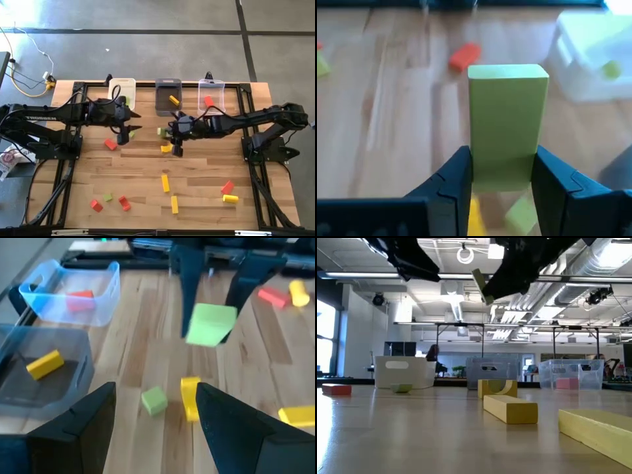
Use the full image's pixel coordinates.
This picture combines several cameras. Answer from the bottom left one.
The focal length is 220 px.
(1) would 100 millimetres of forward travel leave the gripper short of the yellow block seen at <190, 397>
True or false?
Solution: true
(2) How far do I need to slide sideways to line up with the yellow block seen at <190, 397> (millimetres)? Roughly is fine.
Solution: 70 right
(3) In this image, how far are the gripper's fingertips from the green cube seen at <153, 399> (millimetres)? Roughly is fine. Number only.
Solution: 228
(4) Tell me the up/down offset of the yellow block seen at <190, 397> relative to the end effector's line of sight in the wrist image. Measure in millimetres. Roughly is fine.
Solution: 127 down
